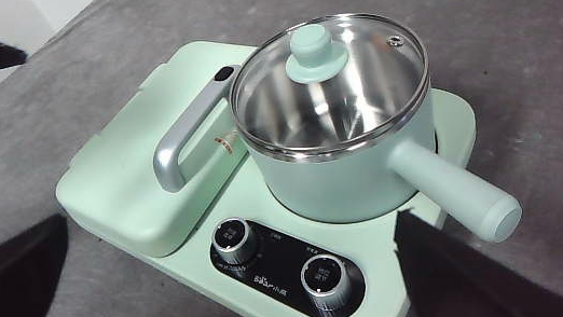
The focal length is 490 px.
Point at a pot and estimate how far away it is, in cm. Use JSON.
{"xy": [343, 151], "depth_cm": 33.2}
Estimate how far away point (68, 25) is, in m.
0.992
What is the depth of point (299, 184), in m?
0.369
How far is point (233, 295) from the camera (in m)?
0.379
